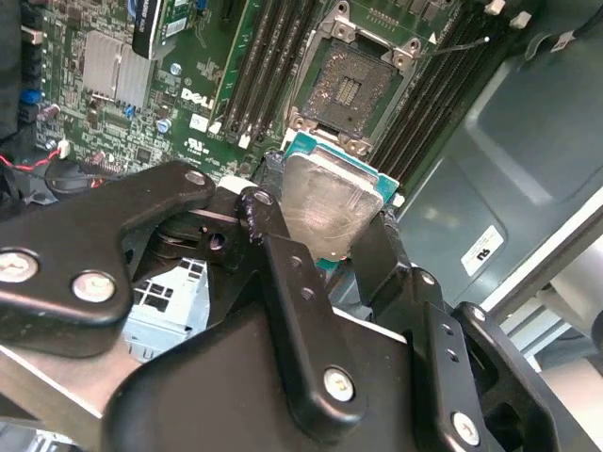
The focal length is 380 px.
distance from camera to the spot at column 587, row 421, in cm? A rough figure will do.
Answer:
25cm.
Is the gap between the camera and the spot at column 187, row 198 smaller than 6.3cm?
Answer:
No.
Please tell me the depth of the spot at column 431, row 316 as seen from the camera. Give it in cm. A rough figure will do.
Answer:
10cm.
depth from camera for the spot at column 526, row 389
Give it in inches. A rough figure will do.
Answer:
4in.
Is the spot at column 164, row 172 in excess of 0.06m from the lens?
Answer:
Yes.
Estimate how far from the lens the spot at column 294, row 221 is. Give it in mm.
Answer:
150mm.
